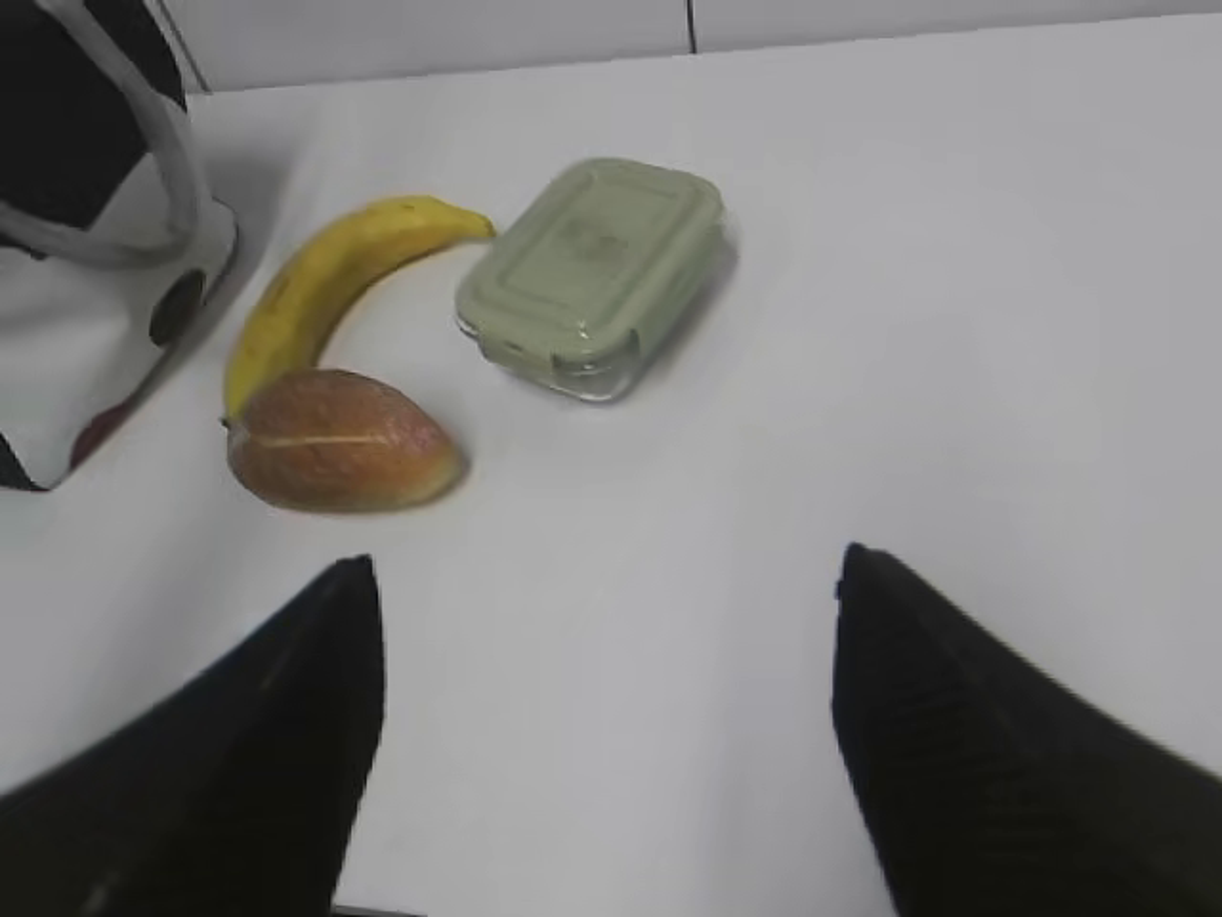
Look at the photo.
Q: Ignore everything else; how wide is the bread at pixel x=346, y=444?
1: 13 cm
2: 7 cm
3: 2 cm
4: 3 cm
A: 2
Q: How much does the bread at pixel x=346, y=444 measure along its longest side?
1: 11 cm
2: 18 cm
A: 1
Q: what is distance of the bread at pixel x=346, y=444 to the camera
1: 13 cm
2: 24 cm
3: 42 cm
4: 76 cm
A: 3
